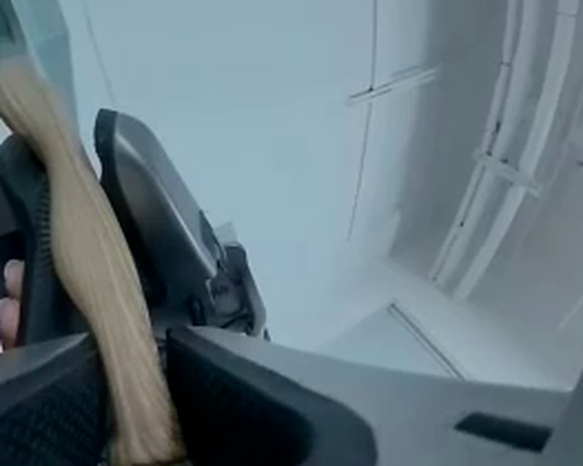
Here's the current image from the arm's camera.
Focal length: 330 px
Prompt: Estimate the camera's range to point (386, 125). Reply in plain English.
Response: 1687mm or so.

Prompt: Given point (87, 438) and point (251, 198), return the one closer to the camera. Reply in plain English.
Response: I'd say point (87, 438).

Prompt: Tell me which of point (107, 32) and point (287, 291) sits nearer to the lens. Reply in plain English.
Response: point (107, 32)

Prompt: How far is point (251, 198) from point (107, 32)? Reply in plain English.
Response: Close to 860mm.

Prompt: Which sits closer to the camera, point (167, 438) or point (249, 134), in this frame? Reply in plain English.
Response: Point (167, 438) is closer to the camera.

